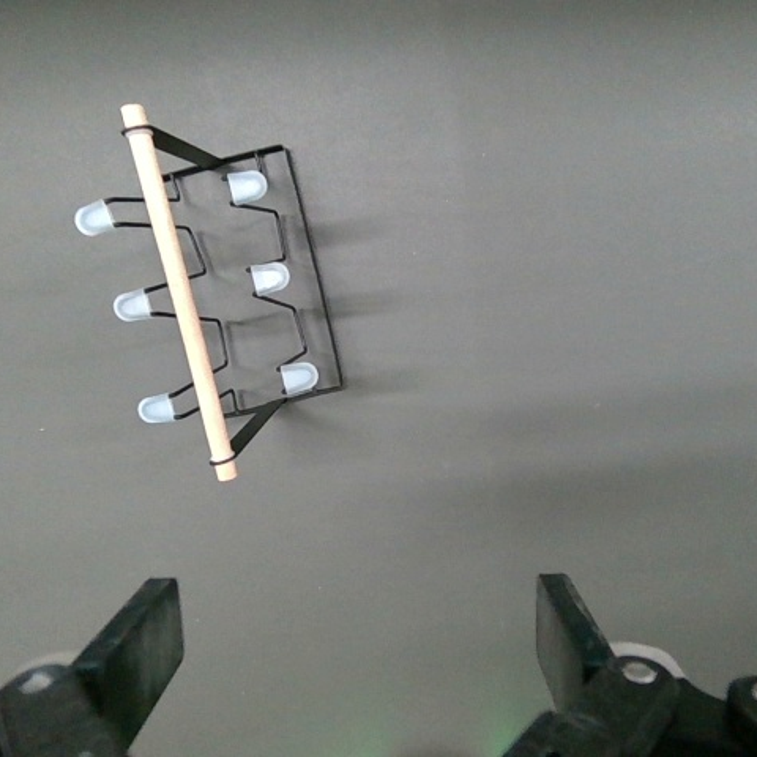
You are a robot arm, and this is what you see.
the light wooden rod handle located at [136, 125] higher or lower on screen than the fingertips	higher
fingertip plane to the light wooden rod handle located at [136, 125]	22.7 cm
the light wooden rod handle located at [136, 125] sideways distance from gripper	left: 15.1 cm
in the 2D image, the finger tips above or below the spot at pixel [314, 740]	above
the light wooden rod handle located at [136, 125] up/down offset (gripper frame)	up: 20.3 cm
